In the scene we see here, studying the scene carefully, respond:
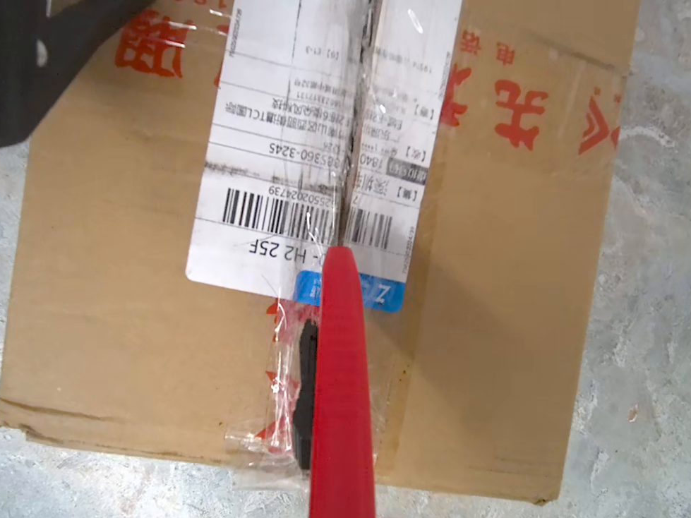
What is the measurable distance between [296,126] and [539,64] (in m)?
0.093

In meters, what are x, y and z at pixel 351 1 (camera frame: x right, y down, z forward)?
(0.001, -0.081, 0.167)

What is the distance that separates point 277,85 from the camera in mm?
164

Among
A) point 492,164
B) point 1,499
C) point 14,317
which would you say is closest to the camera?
point 14,317

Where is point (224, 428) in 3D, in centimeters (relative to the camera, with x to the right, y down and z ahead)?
(-4.2, 5.5, 15.9)

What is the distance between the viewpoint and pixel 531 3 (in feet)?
0.589

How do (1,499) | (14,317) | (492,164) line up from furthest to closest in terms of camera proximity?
(1,499) → (492,164) → (14,317)

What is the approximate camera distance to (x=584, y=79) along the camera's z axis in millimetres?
186

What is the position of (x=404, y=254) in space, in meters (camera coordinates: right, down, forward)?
(0.020, 0.000, 0.171)

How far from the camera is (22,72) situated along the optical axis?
4.35 inches

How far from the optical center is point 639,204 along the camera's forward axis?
34.0cm

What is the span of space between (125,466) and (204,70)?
22.2 centimetres

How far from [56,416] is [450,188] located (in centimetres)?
15.2

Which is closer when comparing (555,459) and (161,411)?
(161,411)

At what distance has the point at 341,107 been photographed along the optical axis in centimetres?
16.7

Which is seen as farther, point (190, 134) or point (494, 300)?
point (494, 300)

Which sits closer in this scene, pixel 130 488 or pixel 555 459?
pixel 555 459

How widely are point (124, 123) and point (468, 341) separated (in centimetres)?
13.8

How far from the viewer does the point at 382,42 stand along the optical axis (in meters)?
0.168

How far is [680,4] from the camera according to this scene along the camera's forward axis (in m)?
0.349

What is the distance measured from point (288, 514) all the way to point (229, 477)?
4.3cm

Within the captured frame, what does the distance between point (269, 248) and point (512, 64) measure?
108 mm

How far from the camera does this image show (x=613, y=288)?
33.5cm
